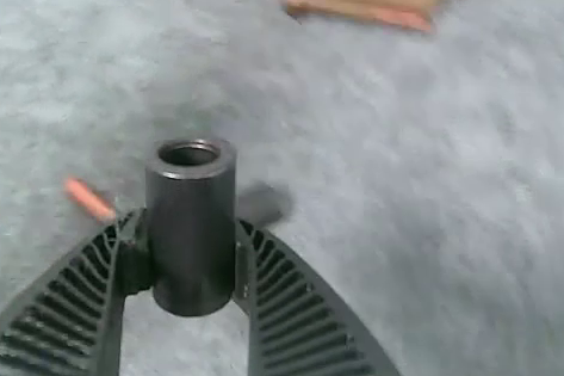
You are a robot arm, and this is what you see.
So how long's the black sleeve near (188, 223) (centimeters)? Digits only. 3.6
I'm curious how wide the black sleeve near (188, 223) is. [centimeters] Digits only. 1.8
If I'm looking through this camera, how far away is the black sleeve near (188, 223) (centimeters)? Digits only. 10.1
